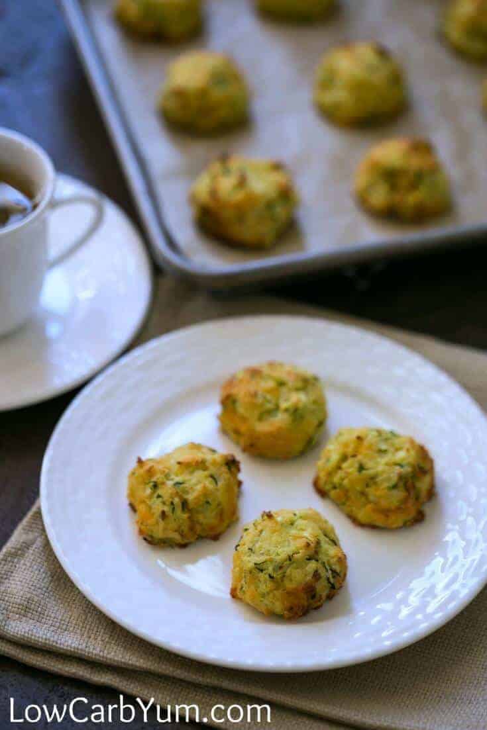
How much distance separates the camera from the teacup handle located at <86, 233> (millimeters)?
700 millimeters

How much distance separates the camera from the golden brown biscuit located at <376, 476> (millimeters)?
600 millimeters

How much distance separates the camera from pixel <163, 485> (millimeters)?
591 millimeters

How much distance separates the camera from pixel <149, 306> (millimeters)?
697 millimeters

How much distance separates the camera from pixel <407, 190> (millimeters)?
745 millimeters

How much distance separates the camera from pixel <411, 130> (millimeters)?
811 millimeters

